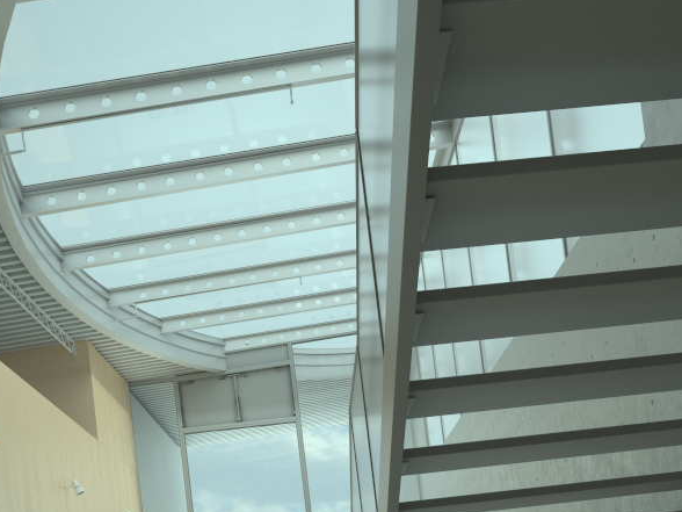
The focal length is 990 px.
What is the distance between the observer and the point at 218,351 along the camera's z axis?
673 inches

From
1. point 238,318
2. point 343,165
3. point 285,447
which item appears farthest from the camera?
point 285,447

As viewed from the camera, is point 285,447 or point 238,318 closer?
point 238,318

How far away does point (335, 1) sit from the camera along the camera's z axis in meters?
8.75

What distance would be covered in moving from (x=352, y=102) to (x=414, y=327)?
23.5ft

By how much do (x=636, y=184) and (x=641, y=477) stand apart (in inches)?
77.9

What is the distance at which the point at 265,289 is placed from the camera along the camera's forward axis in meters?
15.2

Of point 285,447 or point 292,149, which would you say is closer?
point 292,149

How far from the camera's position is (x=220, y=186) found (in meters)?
11.5

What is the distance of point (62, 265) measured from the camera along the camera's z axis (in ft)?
40.4

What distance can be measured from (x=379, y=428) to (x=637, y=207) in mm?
1742

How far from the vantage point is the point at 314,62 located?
30.8ft

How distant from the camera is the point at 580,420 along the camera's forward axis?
6.65 meters

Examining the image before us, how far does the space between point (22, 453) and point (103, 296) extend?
4158mm

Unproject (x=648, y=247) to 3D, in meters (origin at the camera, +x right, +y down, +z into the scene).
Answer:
(1.59, -0.04, 5.33)

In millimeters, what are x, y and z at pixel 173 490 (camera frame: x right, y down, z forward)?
(-2855, 3813, 16417)

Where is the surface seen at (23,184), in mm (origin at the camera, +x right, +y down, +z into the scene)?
(-3136, -641, 10605)

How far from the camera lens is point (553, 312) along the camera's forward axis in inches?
132

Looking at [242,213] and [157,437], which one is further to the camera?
[157,437]

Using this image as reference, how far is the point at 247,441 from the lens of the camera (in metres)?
16.7

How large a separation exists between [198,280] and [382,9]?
445 inches

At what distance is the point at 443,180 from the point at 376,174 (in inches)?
33.7

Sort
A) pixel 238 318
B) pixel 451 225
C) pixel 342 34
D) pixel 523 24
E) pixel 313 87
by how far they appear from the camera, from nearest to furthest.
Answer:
pixel 523 24
pixel 451 225
pixel 342 34
pixel 313 87
pixel 238 318
